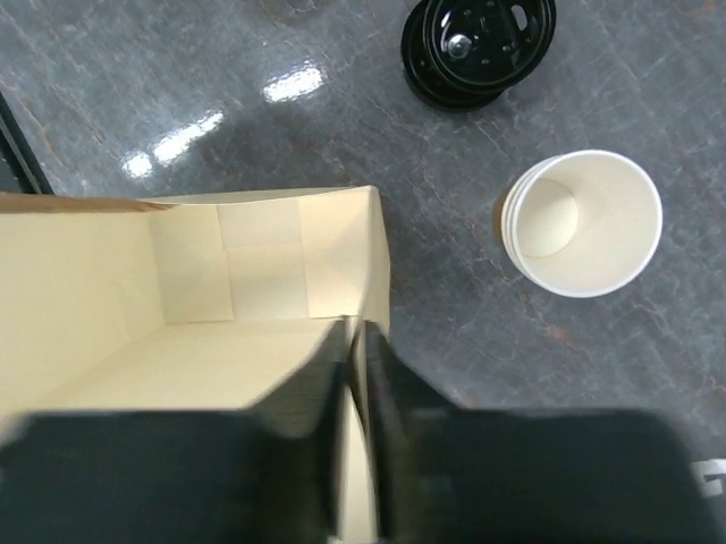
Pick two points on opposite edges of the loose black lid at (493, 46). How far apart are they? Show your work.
True span: about 8.6 cm
Opposite edges: (424, 46), (548, 46)
Span in the image = 548 - 424 = 124 px
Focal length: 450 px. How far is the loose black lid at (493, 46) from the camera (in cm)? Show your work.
Distance from the camera = focal length * true span / span in the image = 450 * 8.6 / 124 = 31.2 cm
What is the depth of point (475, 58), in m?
0.331
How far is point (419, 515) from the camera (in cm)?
4.0
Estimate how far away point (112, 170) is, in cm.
39.6
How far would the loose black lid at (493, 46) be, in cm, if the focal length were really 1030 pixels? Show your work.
Distance from the camera = focal length * true span / span in the image = 1030 * 8.6 / 124 = 71.4 cm
